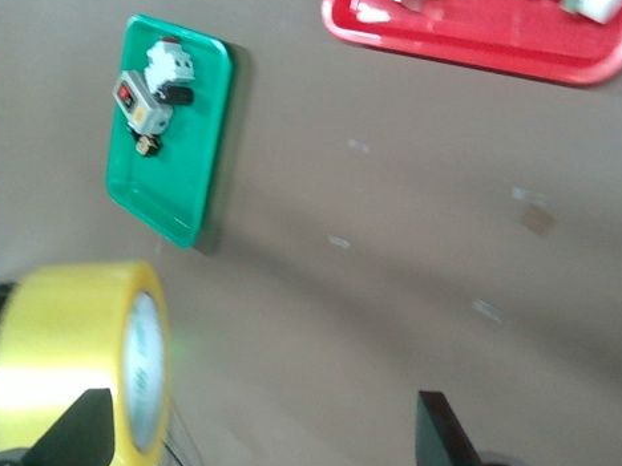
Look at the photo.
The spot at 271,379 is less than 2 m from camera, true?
Yes
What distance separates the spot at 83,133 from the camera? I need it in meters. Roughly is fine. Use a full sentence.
The range from the camera to the spot at 83,133 is 1.05 m.
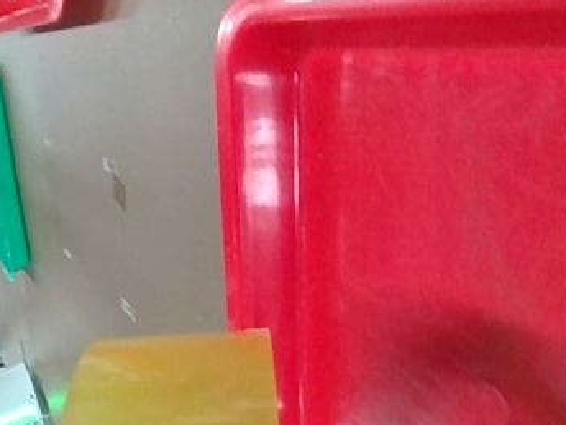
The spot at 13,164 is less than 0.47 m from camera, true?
No
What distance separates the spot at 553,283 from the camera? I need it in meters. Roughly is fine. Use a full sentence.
The range from the camera to the spot at 553,283 is 0.19 m.
